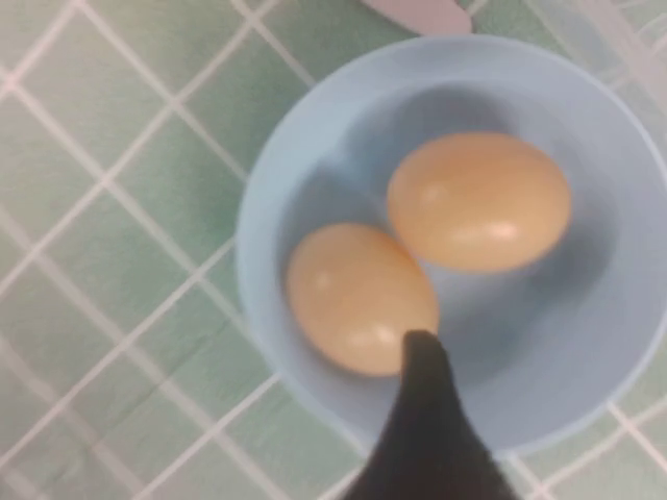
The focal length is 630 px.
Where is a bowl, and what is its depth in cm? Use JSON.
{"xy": [584, 355], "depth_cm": 20.4}
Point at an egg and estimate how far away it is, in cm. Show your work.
Pixel: (360, 297)
Edges: (311, 345), (406, 250)
Span in the image = √((406 − 311)² + (345 − 250)²) = 134 px
True span ≈ 4.4 cm
Depth = focal length × true span / span in the image = 630 × 4.4 / 134 = 20.7 cm
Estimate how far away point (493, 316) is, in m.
0.23
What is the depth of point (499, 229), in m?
0.18
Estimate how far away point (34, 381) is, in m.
0.26
